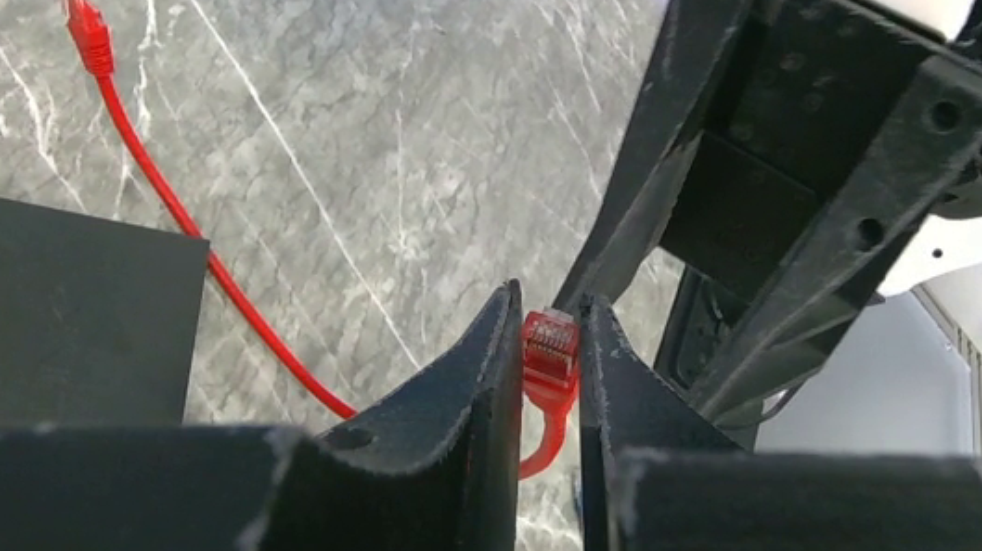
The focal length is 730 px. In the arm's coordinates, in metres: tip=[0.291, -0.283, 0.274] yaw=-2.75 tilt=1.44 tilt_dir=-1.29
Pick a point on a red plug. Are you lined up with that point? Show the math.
Red plug: pixel (554, 360)
Going straight down, the gripper lands at: (189, 474)
Gap right in the image ≈ 0.006 m
Gap up in the image ≈ -0.008 m, ignoring height (the point only appears above the landing spot because of the viewpoint)
Image right, in the arm's axes = (cos(yaw), sin(yaw)) = (cos(-2.75), sin(-2.75)) = (-0.924, -0.382)
Image up, in the arm's axes = (-sin(yaw), cos(yaw)) = (0.382, -0.924)
Move = gap right × image right + gap up × image up = 0.006 × (-0.924, -0.382) + (-0.008) × (0.382, -0.924) = (-0.009, 0.005) m
Target = tip + move = (0.291, -0.283) + (-0.009, 0.005) = (0.282, -0.278) m
Distance to move = √((-0.009)² + 0.005²) = 0.010 m
Lined up (within 0.02 m)? 0.010 < 0.02, so yes
